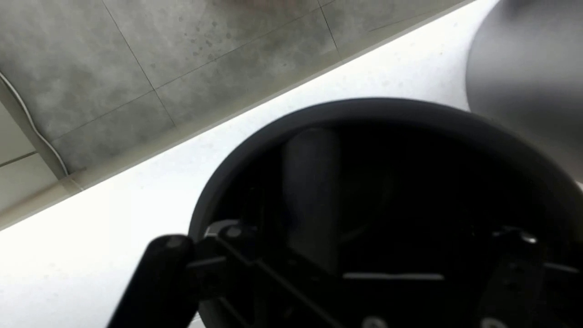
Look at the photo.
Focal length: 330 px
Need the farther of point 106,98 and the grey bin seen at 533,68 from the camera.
Point 106,98
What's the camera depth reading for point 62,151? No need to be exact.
About 1155mm
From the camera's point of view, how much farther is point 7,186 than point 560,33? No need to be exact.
About 732mm
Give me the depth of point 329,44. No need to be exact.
About 1086mm
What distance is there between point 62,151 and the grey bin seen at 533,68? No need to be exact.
About 1341mm
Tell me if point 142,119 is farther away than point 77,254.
Yes
